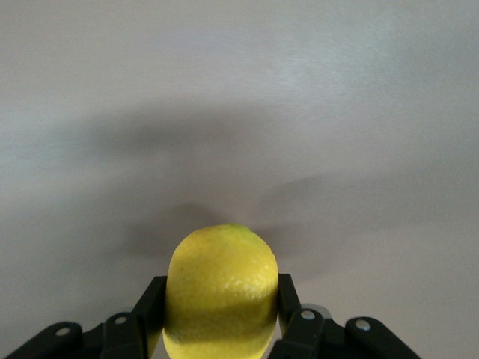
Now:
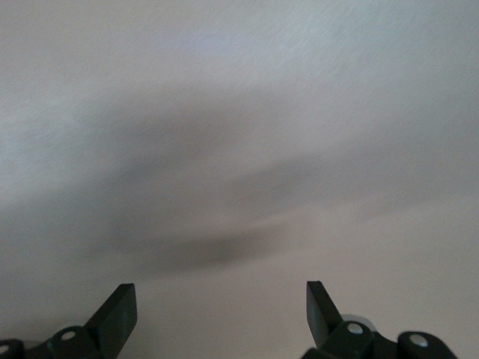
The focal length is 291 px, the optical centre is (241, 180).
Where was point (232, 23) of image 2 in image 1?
[46, 146]
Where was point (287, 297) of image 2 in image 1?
out of view
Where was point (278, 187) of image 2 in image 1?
[99, 286]
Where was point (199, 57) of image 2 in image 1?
[19, 171]
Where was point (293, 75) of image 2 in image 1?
[104, 193]
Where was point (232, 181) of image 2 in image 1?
[55, 277]
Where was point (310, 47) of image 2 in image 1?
[118, 172]
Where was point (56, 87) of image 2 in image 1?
out of view
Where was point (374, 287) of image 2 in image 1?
out of view
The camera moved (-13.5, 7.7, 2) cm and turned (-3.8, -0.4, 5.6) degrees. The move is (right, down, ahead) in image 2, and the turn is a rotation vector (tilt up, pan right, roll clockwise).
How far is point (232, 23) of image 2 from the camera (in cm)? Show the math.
Same point in image 1: (46, 146)
Lens distortion: small
With the camera's turn undone = (46, 146) rotated by (3.8, 0.4, -5.6) degrees = (44, 146)
Disparity in x = 44 - 232 = -188 px
Pixels from centre = 44 - 241 = -197 px
Depth = (focal length × move right - pixels from centre × move ahead) / disparity = (291 × (-13.5) - (-197) × 2) / (-188) = (-3928.5 - (-394)) / (-188) = -3534.5 / (-188) = 18.8 cm
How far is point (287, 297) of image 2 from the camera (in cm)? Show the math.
Same point in image 1: out of view, so can't triangulate
Depth ≈ 25.3 cm
